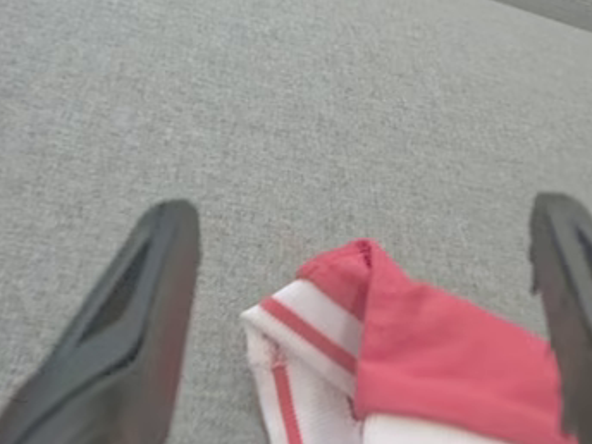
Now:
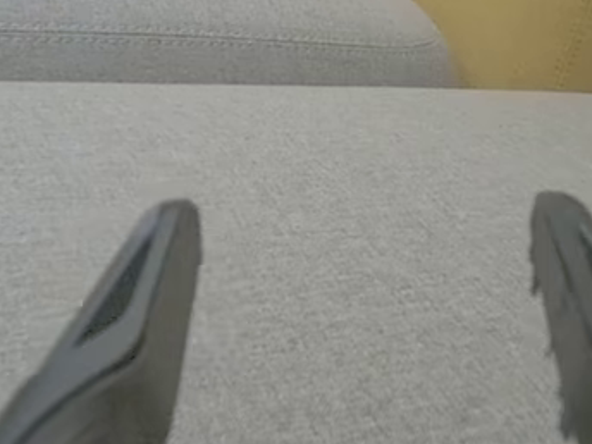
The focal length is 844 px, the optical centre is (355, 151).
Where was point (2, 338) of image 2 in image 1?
[488, 123]
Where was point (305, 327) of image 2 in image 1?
out of view
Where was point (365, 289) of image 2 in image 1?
out of view
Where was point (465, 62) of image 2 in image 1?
out of view
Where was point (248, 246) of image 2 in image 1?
out of view
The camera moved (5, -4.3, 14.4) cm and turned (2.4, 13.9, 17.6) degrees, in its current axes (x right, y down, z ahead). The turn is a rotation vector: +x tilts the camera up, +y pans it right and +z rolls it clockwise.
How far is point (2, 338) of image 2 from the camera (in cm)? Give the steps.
Match in image 1: (488, 123)
Lens distortion: small
Corrected for the turn = (488, 123) rotated by (-2.4, -13.9, -17.6) degrees = (276, 151)
Shift in x = 276 - 2 = 274 px
Pixels from centre = 276 - 355 = -79 px
Depth = (focal length × move right - pixels from centre × move ahead) / shift = (844 × 5 - (-79) × 14.4) / 274 = (4220 - (-1137.6)) / 274 = 5357.6 / 274 = 19.6 cm
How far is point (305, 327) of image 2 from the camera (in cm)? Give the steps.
Match in image 1: out of view, so can't triangulate
Depth by eye ≈ 22.0 cm
